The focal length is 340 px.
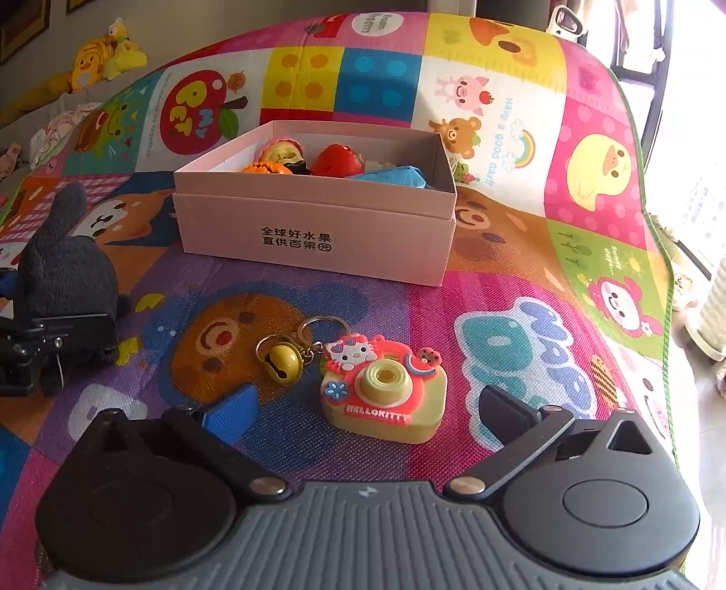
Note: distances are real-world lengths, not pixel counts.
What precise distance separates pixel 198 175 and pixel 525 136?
387mm

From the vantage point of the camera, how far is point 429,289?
0.225 meters

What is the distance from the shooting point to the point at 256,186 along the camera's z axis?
198 mm

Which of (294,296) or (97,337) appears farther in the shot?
(294,296)

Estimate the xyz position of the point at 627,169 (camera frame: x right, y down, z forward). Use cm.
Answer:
(38.8, -20.4, 36.6)

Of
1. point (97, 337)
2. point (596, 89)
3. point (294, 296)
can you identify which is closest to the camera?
point (97, 337)

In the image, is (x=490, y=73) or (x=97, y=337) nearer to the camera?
(x=97, y=337)

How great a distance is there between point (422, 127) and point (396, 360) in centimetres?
33.7

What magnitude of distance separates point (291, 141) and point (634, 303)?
45.6cm

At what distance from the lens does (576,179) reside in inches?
15.35

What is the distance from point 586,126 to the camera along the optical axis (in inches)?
13.60

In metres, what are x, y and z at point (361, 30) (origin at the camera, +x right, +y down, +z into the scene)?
(-0.009, -0.366, 0.340)

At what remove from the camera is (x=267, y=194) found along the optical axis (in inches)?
7.91

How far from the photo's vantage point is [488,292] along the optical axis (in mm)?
226

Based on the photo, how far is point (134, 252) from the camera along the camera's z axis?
23.9cm

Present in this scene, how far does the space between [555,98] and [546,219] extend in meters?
0.171

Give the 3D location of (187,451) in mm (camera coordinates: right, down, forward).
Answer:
(-45, 36, 70)

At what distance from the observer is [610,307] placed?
32.4cm

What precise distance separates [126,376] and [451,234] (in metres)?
0.207

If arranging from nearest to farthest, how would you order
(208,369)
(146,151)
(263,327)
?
(208,369) → (263,327) → (146,151)

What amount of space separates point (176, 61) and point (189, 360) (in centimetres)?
51.6

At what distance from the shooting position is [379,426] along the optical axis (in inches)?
5.21
